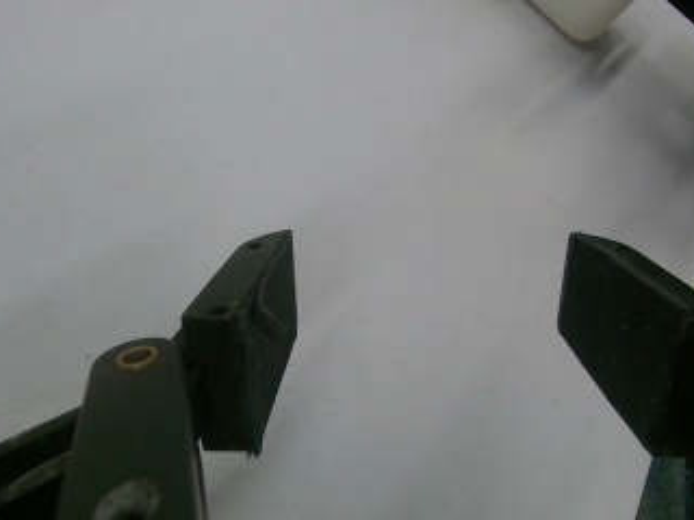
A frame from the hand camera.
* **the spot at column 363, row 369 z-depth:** 7 inches
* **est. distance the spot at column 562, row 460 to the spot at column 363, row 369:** 4 inches
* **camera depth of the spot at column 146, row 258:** 6 inches
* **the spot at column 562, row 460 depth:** 7 inches
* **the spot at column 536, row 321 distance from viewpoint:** 8 inches
